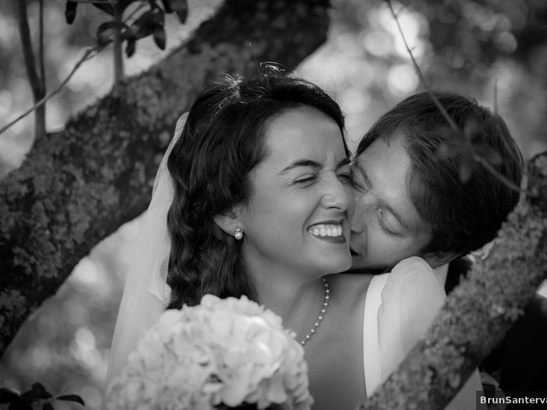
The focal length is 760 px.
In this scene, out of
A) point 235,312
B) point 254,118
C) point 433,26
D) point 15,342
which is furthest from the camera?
point 15,342

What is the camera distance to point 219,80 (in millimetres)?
3549

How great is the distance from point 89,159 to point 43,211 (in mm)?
317

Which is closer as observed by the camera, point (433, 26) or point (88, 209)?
point (88, 209)

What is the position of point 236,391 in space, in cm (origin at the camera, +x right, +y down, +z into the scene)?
(-11, 54, 218)

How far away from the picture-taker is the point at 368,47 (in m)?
10.7

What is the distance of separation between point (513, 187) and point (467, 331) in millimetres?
400

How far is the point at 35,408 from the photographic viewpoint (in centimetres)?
625

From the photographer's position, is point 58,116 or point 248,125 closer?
point 248,125

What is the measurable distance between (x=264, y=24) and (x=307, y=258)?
143 centimetres

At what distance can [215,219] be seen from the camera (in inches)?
134

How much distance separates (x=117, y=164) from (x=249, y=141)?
691mm

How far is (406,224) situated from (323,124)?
1.94ft

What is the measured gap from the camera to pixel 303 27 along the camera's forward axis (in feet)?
12.9

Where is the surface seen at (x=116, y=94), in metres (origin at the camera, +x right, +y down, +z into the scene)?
(-0.75, -0.53, 3.62)

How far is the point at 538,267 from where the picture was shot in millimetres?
1987

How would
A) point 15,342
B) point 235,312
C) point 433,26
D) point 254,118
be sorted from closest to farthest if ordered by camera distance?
1. point 235,312
2. point 254,118
3. point 433,26
4. point 15,342

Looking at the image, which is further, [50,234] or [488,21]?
[488,21]

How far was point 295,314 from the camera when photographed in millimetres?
3369

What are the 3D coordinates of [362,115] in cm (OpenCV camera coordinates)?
(129, -129, 1099)

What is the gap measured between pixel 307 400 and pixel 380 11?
844cm

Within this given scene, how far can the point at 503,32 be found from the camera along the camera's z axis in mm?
7747

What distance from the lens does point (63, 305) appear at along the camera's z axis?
9.64 meters
